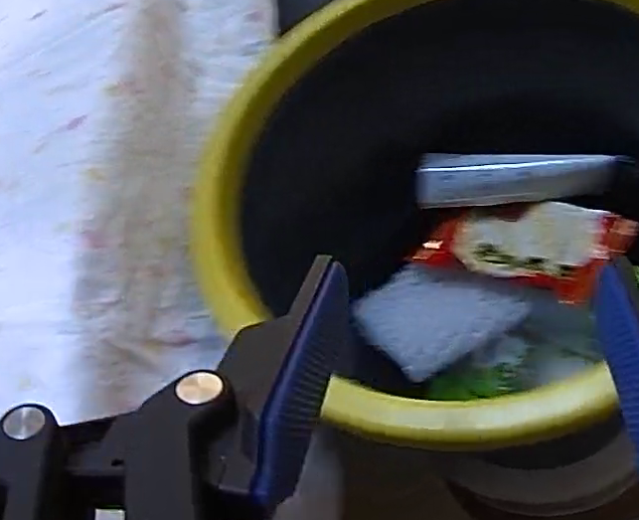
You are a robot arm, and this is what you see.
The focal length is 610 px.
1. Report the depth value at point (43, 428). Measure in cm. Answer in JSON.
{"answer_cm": 8.0}
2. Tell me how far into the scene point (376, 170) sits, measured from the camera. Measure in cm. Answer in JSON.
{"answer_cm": 33.2}
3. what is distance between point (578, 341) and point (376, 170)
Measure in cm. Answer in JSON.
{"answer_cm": 14.6}
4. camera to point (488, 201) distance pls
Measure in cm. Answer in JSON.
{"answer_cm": 33.0}
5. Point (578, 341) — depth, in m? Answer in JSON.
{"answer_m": 0.311}
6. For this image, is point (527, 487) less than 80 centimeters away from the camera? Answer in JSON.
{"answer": true}
